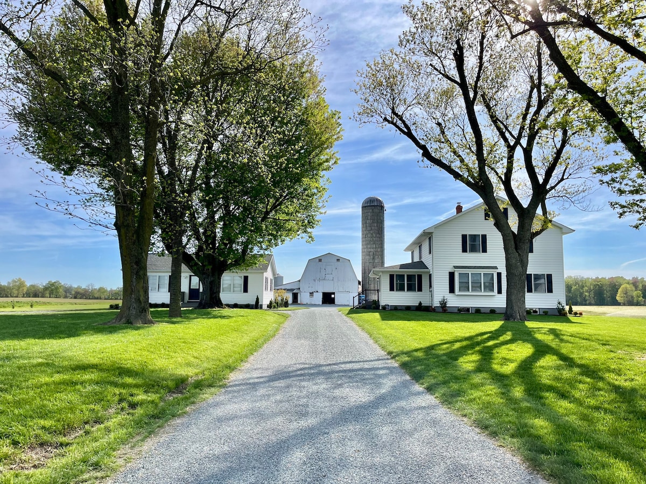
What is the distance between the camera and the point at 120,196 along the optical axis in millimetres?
13000

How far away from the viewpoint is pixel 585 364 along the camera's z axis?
848 cm

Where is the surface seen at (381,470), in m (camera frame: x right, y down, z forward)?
(0.51, 2.00, 3.62)

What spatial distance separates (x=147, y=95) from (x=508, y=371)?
13215mm

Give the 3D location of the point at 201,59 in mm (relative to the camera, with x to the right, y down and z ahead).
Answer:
(-4746, -7125, 16219)

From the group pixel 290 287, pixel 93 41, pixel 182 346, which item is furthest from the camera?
pixel 290 287

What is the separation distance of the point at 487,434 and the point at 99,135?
51.0 ft

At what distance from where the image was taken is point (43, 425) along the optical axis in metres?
4.48

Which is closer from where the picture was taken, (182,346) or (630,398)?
(630,398)

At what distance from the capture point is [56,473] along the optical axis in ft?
11.8

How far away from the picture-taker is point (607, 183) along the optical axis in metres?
11.3

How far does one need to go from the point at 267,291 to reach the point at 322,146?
55.8 feet

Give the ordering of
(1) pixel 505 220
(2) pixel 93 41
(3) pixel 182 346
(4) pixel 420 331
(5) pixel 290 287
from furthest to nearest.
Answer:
(5) pixel 290 287
(1) pixel 505 220
(4) pixel 420 331
(2) pixel 93 41
(3) pixel 182 346

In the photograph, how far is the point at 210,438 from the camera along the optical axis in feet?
14.6

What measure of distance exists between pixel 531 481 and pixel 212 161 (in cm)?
1762

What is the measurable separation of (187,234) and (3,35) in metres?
9.84

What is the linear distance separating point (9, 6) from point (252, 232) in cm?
1249

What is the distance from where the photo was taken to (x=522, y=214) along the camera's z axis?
19844 millimetres

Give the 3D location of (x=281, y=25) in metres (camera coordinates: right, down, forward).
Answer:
(-1.32, -6.93, 13.26)

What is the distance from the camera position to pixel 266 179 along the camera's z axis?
14.1m

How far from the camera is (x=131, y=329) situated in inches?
468

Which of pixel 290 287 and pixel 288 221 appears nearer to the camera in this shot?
pixel 288 221

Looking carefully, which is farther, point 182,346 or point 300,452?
point 182,346
